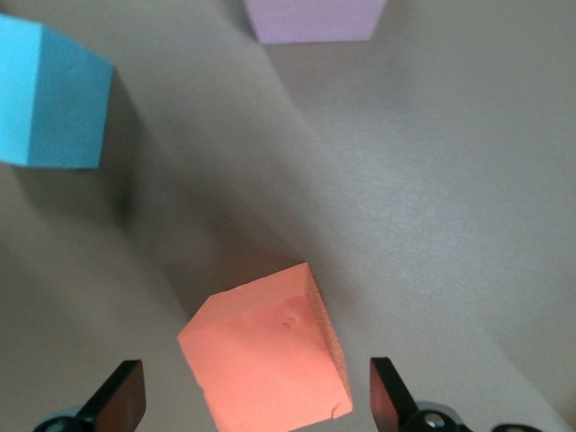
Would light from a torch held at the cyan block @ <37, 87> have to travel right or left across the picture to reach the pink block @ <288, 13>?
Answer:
right
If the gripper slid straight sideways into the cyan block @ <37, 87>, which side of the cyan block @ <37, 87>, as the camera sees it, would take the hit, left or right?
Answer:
right
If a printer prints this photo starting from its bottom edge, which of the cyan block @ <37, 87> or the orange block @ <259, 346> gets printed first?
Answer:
the orange block
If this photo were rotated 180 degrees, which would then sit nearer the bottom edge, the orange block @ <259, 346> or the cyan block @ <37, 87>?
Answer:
the cyan block
